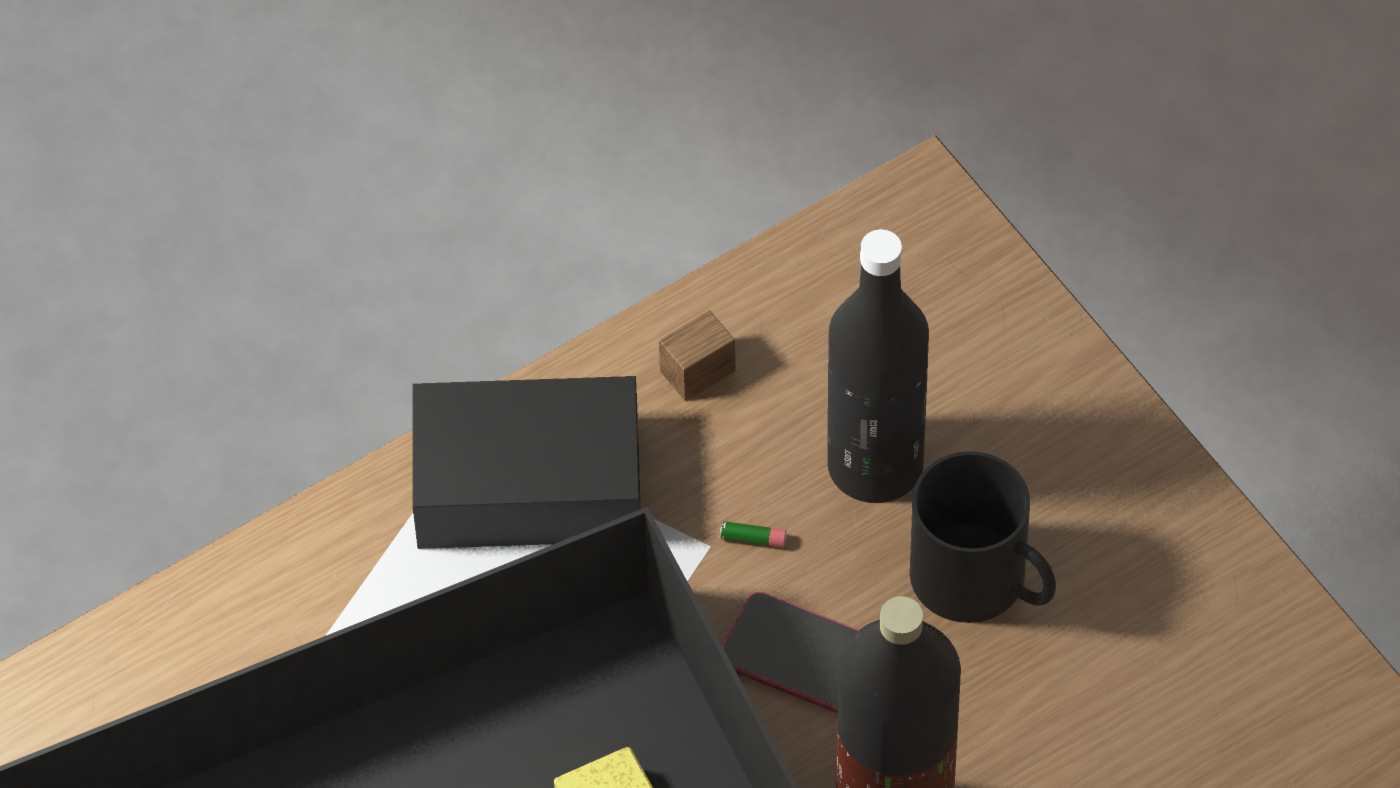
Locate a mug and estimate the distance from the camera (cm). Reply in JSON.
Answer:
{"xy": [973, 539], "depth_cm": 398.3}

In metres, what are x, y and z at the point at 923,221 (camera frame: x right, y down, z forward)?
(0.181, -0.140, 4.151)

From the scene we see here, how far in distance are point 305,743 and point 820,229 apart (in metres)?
0.62

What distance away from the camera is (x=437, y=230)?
4952 mm

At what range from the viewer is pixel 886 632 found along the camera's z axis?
141.43 inches

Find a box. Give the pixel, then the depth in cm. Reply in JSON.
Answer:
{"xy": [522, 459], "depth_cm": 395.9}

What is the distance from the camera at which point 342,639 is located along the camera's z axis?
3818 millimetres

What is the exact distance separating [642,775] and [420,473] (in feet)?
1.00

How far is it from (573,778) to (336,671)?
19.6cm

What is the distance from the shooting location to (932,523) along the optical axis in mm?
3971

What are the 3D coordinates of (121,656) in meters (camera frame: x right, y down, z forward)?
(-0.446, 0.202, 3.942)

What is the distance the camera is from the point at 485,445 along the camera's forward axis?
3966 mm

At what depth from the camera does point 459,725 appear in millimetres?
3901

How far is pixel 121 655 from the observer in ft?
12.94

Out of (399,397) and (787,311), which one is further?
(399,397)

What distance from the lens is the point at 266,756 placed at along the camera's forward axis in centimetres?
388.9

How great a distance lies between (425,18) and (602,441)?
1213mm

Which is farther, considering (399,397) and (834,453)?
(399,397)
